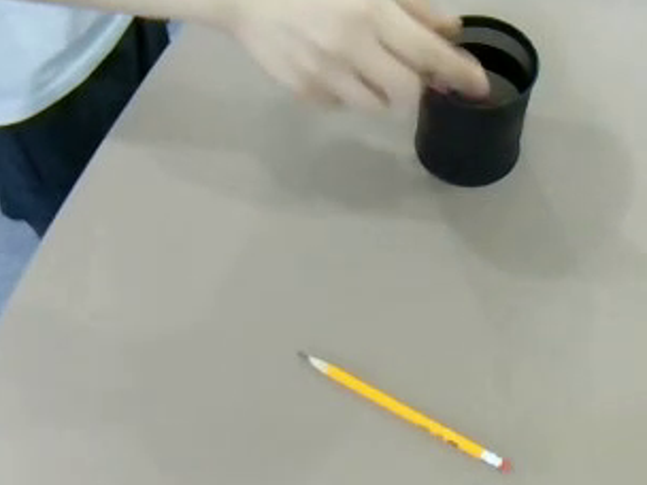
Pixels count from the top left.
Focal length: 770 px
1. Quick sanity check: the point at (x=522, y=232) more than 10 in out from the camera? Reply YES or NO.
YES
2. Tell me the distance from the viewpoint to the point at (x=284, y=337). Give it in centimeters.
Approximately 53 cm.
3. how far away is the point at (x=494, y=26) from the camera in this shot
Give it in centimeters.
That's 53 cm.
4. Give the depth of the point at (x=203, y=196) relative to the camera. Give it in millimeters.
Roughly 594 mm from the viewpoint.
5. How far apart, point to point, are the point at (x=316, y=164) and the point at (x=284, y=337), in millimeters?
Just about 142 mm.
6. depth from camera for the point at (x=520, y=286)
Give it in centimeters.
About 54 cm from the camera.
